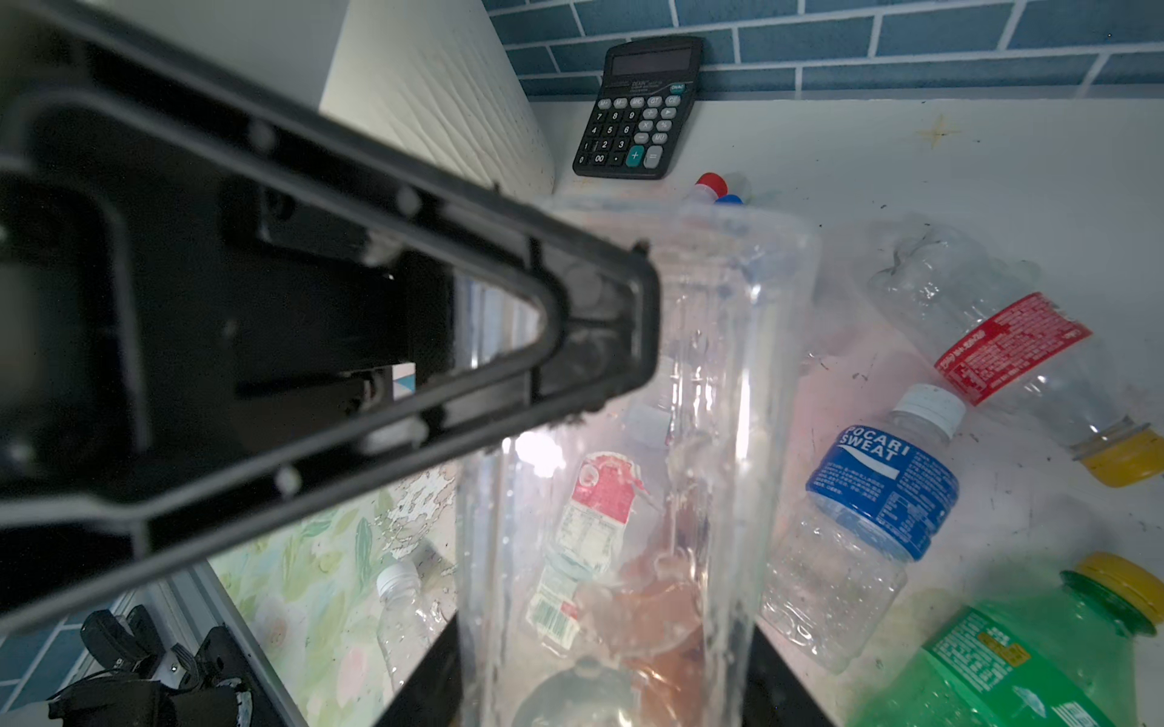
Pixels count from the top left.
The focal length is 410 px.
The photo shows the blue-labelled bottle at x=870, y=513, relative to the calculator, on the right.
toward the green bottle at x=1024, y=662, the camera-relative depth direction for the calculator: closer
Judged by distance to the camera, the calculator versus the blue-labelled bottle at x=870, y=513 is farther.
Toward the calculator, the green bottle at x=1024, y=662 must move in the image in this vertical direction: up.
In image terms, the vertical direction the green bottle at x=1024, y=662 must move to reach the blue-labelled bottle at x=870, y=513 is up.
If the robot picked up the green bottle at x=1024, y=662, it would carry it to the calculator by moving it to the left in the frame.
